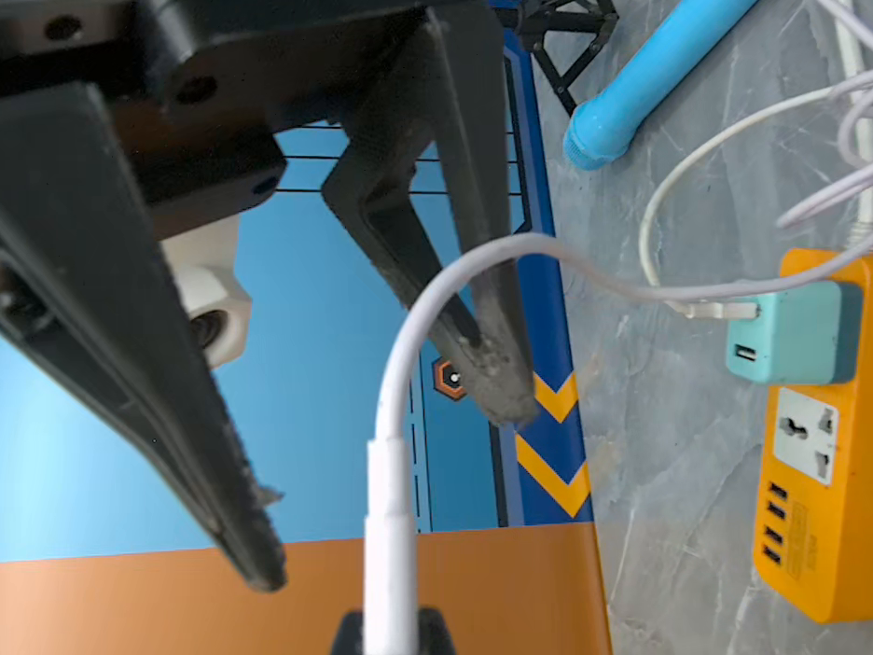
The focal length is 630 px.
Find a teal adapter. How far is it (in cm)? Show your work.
Position in the image: (796, 334)
Opposite edges: (794, 288), (794, 384)
Size in the image = 384 - 288 = 96 px
Real size ~ 3.8 cm
Distance = focal length * real size / size in the image = 630 * 3.8 / 96 = 24.9 cm
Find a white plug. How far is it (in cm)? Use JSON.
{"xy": [387, 561], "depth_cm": 8.4}
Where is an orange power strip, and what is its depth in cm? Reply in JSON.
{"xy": [838, 474], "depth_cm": 27.6}
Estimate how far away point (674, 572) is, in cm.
44.4
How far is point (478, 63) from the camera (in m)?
0.126
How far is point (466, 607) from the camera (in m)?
0.559
